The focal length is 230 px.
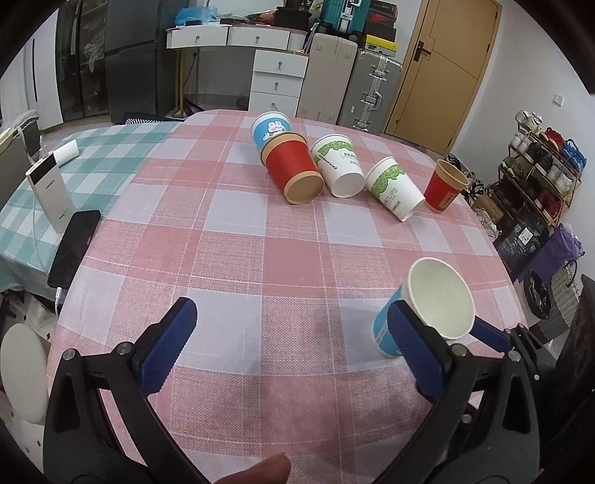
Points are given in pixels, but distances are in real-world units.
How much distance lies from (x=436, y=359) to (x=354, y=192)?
296 millimetres

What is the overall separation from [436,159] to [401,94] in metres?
0.80

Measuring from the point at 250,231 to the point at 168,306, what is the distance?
12.7 cm

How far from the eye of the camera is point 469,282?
0.904 feet

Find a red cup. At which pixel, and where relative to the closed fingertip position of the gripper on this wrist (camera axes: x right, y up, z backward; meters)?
(294, 171), offset (0.003, 0.113, -0.148)

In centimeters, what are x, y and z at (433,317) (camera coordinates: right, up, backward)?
(12.4, -7.3, -16.3)

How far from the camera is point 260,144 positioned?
34.8 cm

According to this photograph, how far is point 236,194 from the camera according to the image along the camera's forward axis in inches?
11.95

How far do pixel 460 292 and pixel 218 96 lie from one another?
2.25 meters

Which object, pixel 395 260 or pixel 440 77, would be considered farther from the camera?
pixel 440 77

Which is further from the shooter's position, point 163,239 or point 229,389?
point 163,239

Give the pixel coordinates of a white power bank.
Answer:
(50,194)

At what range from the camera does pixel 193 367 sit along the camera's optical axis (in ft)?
0.51

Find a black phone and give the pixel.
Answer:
(74, 248)

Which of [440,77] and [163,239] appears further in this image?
[440,77]

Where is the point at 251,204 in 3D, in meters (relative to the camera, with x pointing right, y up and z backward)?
(-0.053, 0.039, -0.295)

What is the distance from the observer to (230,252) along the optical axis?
240 mm

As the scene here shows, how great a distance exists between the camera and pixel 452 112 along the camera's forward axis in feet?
5.91

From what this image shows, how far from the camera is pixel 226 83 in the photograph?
167.9 centimetres

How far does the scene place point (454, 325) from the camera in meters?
0.14
